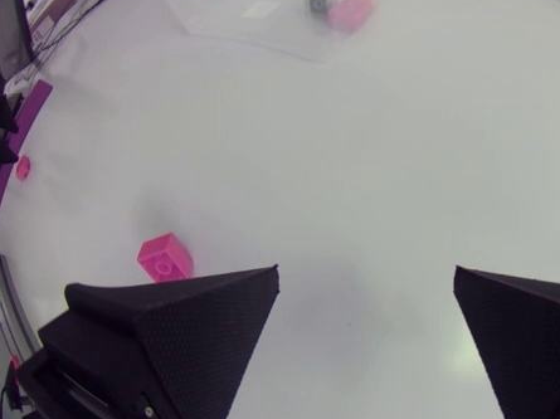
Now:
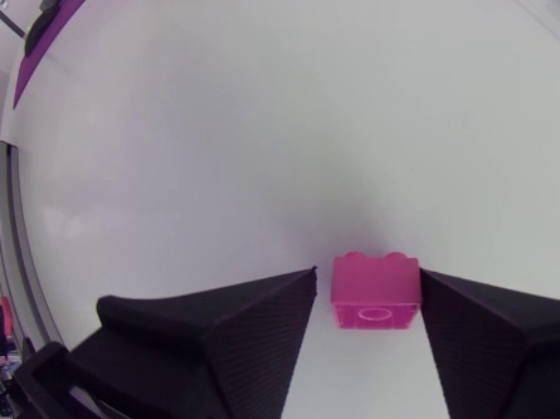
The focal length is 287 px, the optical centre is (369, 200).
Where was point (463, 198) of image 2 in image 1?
[213, 197]
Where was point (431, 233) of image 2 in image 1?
[198, 223]
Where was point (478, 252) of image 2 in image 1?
[226, 226]
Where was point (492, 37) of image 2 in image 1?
[238, 87]
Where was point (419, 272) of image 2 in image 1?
[169, 238]
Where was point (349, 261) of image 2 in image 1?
[145, 242]
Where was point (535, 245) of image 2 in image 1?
[266, 210]
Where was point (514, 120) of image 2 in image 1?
[245, 137]
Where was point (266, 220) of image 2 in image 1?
[131, 243]
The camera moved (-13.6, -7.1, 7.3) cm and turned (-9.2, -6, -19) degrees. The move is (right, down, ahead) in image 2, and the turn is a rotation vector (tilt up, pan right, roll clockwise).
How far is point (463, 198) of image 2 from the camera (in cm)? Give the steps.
Match in image 1: (213, 197)
Lens distortion: too large to triangulate
Estimated depth ≈ 13.6 cm
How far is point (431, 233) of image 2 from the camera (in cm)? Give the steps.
Match in image 1: (198, 223)
Lens distortion: too large to triangulate
Estimated depth ≈ 13.3 cm
